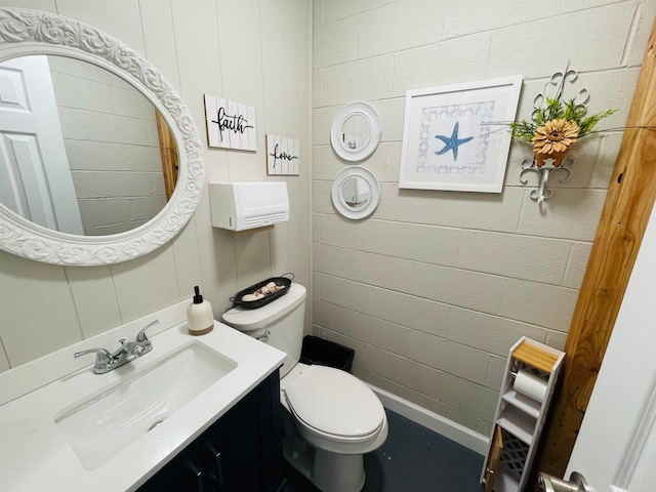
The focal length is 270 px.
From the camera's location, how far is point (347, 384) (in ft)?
4.20

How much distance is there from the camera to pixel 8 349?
73 cm

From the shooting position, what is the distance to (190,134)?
1.02 m

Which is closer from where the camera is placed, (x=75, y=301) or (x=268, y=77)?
(x=75, y=301)

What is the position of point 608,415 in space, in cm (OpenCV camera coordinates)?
(44, 27, 43)

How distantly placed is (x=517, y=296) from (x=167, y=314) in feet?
4.84

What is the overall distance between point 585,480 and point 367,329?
1233 millimetres

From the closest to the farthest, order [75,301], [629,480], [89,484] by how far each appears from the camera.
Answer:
[629,480]
[89,484]
[75,301]

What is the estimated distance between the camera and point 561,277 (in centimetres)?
110

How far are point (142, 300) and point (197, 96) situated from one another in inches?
31.1

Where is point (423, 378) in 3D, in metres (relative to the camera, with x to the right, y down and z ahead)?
(0.54, 0.75, 1.54)

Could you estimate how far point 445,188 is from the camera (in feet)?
4.09

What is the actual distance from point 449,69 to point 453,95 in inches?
4.5

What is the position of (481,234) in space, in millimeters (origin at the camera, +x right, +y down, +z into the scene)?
(693, -53, 1225)

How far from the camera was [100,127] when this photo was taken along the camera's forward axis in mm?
845

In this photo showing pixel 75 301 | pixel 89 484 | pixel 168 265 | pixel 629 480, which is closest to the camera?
pixel 629 480

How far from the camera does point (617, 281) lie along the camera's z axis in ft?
2.96

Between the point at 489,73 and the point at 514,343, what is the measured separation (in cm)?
119

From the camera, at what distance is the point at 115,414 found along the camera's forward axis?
836 millimetres

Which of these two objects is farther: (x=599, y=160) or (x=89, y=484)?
(x=599, y=160)

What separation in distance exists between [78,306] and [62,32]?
2.53 feet

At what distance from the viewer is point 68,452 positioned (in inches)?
24.5
